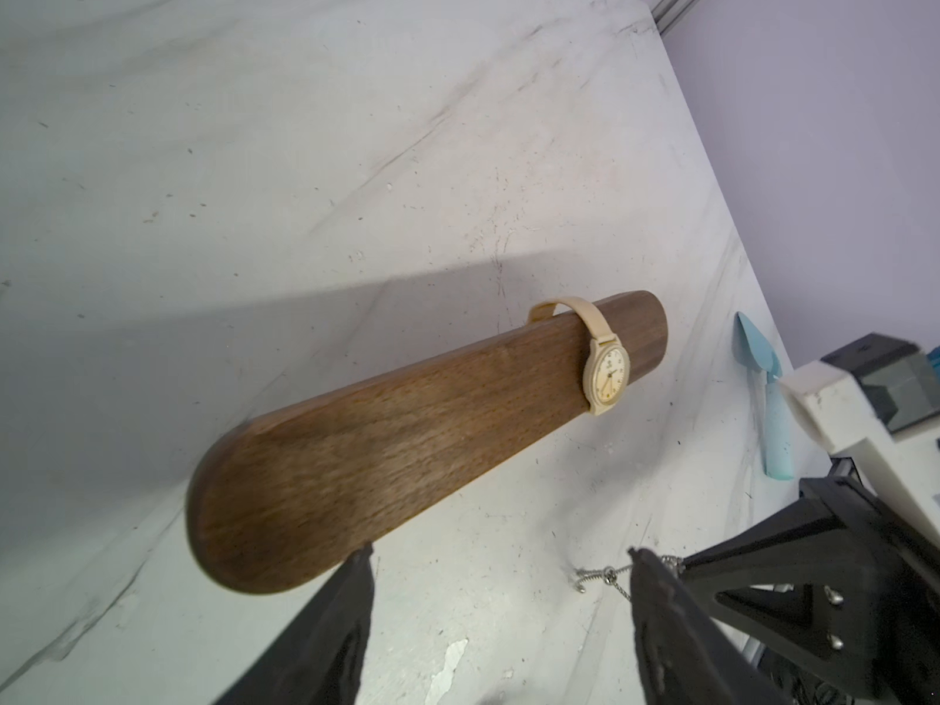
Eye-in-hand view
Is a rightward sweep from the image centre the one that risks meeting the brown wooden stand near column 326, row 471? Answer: no
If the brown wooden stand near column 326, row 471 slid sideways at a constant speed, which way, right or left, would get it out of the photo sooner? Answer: left
